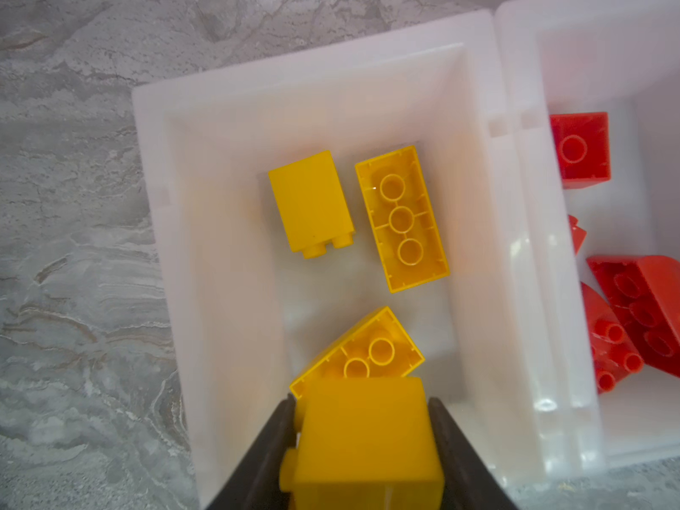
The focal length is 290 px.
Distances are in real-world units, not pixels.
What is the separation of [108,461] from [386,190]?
26.5cm

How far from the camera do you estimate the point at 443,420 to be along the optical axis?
0.079m

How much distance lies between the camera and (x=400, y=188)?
0.156m

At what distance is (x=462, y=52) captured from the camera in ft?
0.347

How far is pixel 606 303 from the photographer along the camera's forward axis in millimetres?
152

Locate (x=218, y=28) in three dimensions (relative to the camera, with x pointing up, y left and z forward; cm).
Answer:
(16.7, 9.4, 23.1)

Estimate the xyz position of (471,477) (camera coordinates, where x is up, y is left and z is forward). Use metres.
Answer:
(-0.045, -0.029, 0.061)

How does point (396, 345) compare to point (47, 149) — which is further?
point (47, 149)

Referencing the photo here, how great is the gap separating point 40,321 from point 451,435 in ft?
0.966

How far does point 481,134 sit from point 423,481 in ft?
0.339

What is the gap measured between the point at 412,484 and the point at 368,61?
0.129 meters

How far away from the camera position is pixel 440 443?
7.6 centimetres

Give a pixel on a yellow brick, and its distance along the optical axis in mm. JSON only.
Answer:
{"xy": [364, 442], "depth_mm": 75}

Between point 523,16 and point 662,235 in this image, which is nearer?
point 523,16

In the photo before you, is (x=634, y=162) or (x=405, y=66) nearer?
(x=405, y=66)

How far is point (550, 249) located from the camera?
0.098m

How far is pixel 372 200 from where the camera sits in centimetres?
16.1

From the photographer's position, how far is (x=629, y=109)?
16.6cm
